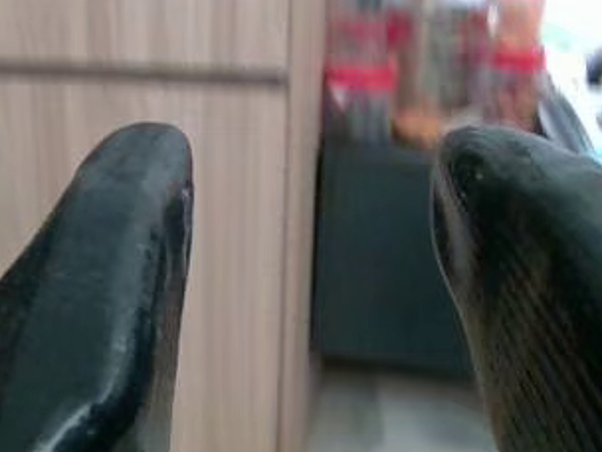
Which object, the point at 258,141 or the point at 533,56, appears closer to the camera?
the point at 258,141

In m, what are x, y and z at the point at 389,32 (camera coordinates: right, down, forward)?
(0.125, -0.282, 1.173)

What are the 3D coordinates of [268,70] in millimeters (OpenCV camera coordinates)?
(-40, -182, 928)

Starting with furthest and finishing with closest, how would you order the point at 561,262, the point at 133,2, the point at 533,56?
the point at 533,56 → the point at 133,2 → the point at 561,262

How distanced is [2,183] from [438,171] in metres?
1.025

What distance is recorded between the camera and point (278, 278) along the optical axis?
3.344 feet

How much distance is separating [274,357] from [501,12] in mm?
587

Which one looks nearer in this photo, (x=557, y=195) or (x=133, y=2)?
(x=557, y=195)

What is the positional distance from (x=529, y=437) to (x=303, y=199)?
3.105 feet

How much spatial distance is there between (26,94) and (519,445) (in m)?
0.991

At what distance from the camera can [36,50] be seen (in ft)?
3.138

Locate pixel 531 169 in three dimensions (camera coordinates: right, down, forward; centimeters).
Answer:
(2.2, -0.6, 8.2)

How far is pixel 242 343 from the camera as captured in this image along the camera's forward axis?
106.2 cm

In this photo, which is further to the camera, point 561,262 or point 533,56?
point 533,56

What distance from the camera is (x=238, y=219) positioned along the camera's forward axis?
3.275 feet

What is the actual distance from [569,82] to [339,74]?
0.385m

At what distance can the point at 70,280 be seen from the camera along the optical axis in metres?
0.063

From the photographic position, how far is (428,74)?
1.163m

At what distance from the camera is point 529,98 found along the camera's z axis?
122.8 centimetres

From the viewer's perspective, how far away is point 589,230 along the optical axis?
0.072m

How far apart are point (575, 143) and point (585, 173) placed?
1.053 metres

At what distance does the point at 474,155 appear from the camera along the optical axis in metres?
0.088

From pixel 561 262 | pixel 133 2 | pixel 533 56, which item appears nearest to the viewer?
pixel 561 262
